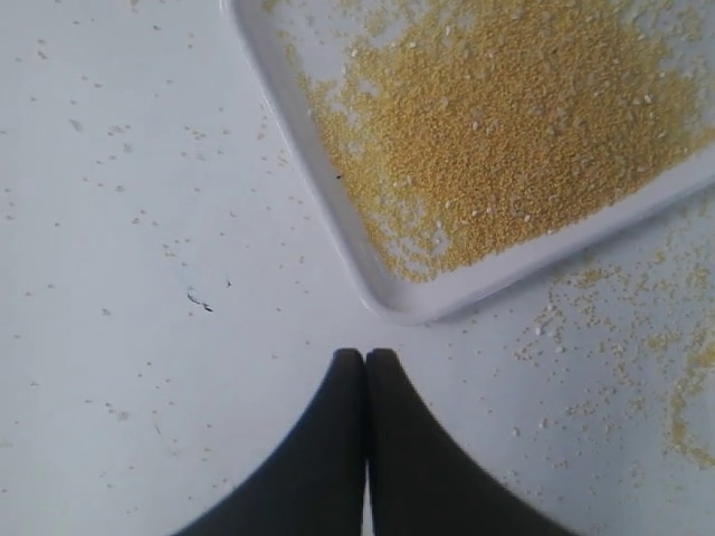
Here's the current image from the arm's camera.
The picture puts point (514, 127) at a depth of 27.3 cm.
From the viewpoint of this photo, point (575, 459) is 32.2 cm away.
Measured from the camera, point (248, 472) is 29.1 cm away.
